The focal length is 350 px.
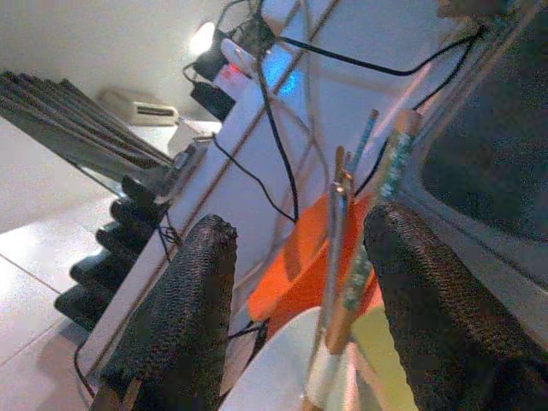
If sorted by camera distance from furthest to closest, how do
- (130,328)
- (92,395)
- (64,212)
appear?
(64,212) > (92,395) > (130,328)

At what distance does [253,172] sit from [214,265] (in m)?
0.465

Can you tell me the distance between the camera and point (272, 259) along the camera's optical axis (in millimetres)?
559

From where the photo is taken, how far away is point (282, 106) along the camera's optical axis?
1.684ft

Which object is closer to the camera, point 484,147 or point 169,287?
point 169,287

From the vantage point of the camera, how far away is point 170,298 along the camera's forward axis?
0.069 meters

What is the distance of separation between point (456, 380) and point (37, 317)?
2.877 feet

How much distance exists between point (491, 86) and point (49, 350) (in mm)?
871

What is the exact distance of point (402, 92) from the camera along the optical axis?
1.623ft

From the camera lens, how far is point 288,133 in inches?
20.67

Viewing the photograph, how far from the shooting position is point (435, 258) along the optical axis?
0.074 meters

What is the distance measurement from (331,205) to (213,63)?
0.442 meters

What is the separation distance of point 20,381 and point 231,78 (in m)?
0.649

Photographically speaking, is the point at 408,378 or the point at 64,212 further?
the point at 64,212

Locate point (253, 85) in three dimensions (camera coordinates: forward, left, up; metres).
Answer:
(0.497, 0.031, 0.179)

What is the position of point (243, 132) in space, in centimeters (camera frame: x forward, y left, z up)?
(52.2, 4.7, 11.6)

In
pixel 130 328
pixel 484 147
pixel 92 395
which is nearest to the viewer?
pixel 130 328

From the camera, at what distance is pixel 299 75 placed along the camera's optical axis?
503mm

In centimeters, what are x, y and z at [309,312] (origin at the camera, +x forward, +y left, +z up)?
(20.3, -2.1, -6.0)

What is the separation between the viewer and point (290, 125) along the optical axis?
0.522m

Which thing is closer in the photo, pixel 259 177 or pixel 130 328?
pixel 130 328

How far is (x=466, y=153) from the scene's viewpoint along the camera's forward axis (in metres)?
0.410

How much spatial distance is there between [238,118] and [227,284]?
45.2 centimetres
